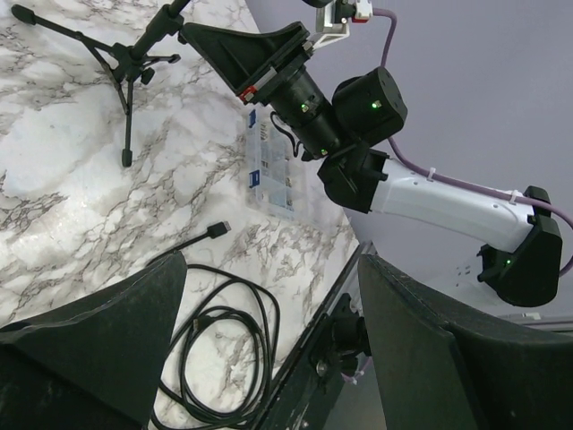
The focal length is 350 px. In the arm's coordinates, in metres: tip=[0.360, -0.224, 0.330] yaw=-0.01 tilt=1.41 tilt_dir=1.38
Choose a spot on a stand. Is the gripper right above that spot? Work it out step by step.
Stand: pixel (125, 67)
Going straight down, the gripper lands at: (35, 331)
Offset right in the picture ~ -0.006 m, ignoring height (the point only appears right of the landing spot because of the viewpoint)
Offset up in the picture ~ 0.302 m
Picture right, in the arm's axes = (cos(yaw), sin(yaw)) = (cos(-0.01), sin(-0.01)) = (1.000, -0.010)
Picture up, in the arm's axes = (-sin(yaw), cos(yaw)) = (0.010, 1.000)
Move = offset right * picture right + offset up * picture up = -0.006 * (1.000, -0.010) + 0.302 * (0.010, 1.000) = (-0.003, 0.302) m
Target = tip + move = (0.360, -0.224) + (-0.003, 0.302) = (0.357, 0.078) m
Distance to move = sqrt((-0.003)**2 + 0.302**2) = 0.302 m
Lined up (within 0.02 m)? 0.302 >= 0.02, so no
